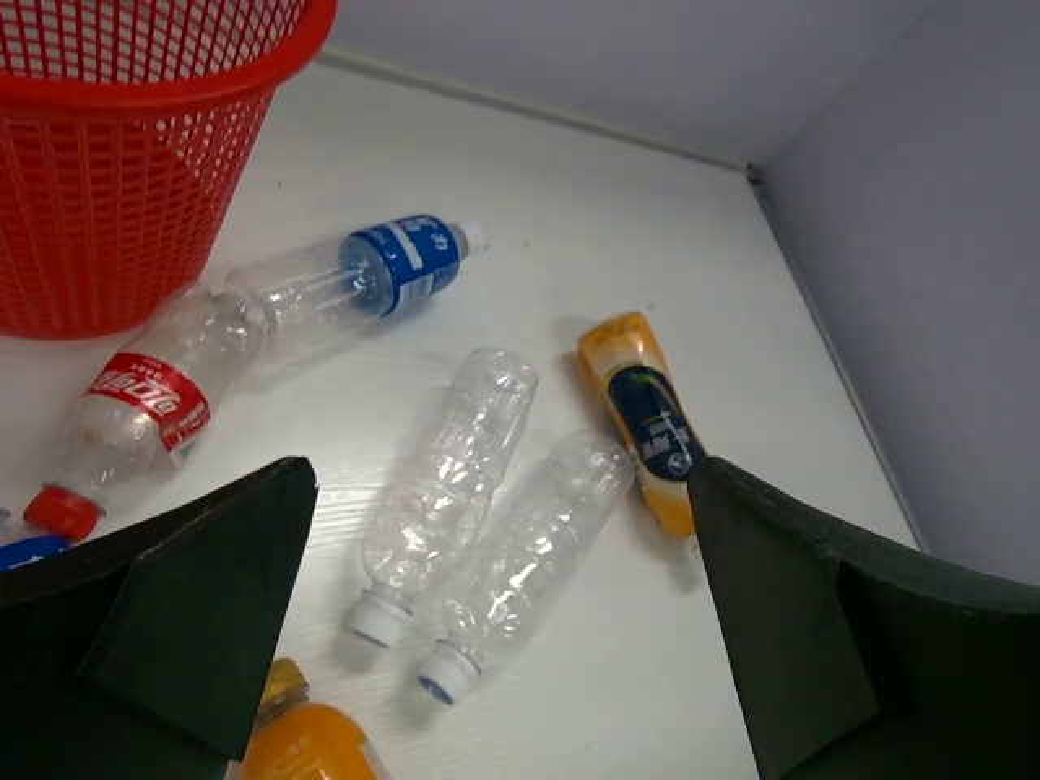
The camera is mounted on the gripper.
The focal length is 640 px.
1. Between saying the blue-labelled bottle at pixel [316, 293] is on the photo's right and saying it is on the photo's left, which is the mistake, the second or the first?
the first
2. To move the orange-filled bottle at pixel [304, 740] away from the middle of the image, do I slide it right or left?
left
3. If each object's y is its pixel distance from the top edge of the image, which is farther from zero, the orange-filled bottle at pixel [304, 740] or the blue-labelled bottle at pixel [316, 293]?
the orange-filled bottle
